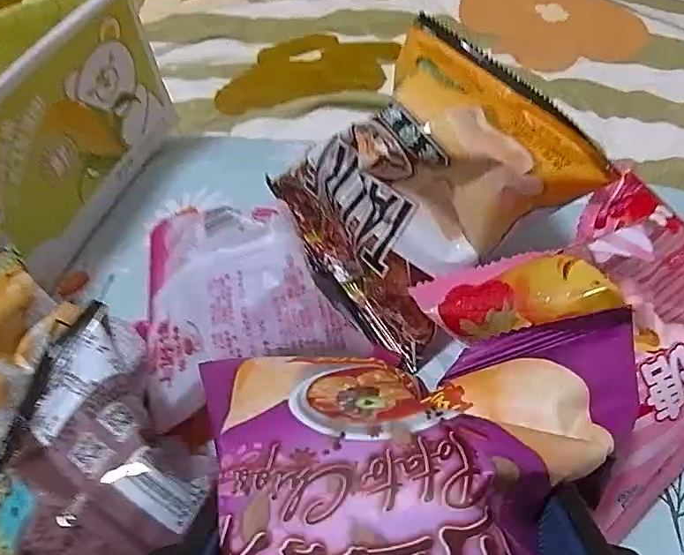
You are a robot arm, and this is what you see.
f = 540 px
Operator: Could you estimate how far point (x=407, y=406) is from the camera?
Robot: 10.2 centimetres
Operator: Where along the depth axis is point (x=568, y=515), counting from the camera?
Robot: 8.3 centimetres
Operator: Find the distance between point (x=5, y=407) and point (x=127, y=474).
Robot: 8.3 centimetres
